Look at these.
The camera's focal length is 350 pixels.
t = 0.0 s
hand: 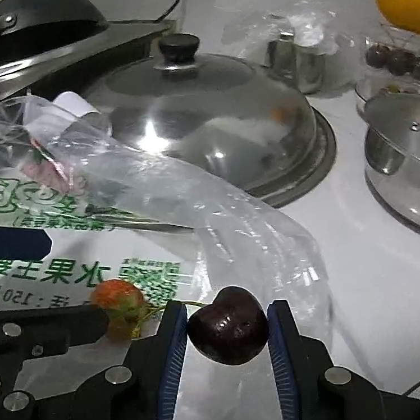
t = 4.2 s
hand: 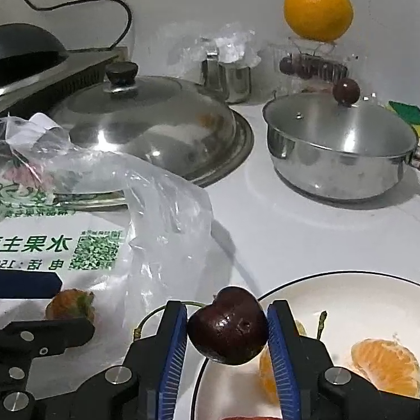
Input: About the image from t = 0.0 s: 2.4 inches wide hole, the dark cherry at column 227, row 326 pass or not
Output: yes
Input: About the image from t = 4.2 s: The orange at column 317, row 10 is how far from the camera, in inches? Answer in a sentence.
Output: The orange at column 317, row 10 sits about 14.4 inches away.
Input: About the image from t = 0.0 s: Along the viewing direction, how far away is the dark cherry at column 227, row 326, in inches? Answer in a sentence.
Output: It's 4.4 inches away.
